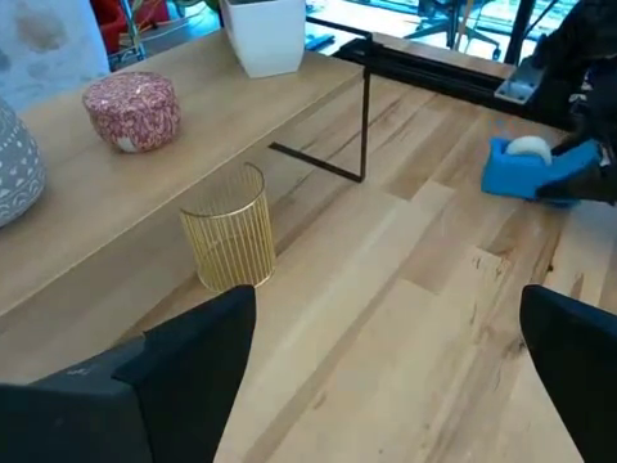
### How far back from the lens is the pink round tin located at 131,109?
29.8 cm

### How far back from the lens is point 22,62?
115.0 cm

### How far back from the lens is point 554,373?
8.4 cm

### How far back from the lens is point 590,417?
7.2 cm

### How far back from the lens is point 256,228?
37.8 cm

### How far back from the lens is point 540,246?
44.2 cm

